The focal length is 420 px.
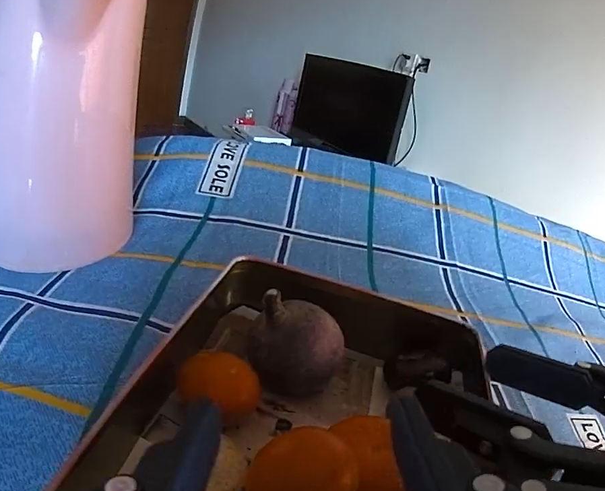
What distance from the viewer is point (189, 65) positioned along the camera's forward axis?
4.07 m

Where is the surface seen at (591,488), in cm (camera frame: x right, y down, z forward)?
(7.1, 5.6, 6.8)

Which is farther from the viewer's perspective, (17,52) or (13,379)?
(17,52)

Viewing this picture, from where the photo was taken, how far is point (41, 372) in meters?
0.18

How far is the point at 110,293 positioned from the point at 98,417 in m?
0.11

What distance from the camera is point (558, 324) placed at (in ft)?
1.15

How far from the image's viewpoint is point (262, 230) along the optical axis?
14.72 inches

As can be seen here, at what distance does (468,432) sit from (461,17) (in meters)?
1.80

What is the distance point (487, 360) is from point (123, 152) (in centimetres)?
28.4

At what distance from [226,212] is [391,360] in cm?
22.7

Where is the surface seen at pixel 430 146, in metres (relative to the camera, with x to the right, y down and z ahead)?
(0.544, -0.437, 1.685)

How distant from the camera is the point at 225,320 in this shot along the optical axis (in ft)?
0.80

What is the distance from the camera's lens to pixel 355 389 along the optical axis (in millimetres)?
221

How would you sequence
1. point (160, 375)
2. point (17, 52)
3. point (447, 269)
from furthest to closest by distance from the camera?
point (447, 269)
point (17, 52)
point (160, 375)

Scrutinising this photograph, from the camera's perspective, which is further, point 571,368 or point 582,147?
point 582,147

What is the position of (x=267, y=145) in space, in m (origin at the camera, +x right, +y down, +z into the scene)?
(-0.039, -0.111, 0.445)

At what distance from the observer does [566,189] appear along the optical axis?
119.2 cm

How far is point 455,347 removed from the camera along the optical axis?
0.22 m

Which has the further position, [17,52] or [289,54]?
[289,54]

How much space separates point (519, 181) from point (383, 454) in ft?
4.80

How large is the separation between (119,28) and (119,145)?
9.0 cm

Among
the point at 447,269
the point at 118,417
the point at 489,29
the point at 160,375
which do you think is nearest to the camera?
the point at 118,417

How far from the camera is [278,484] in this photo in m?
0.11
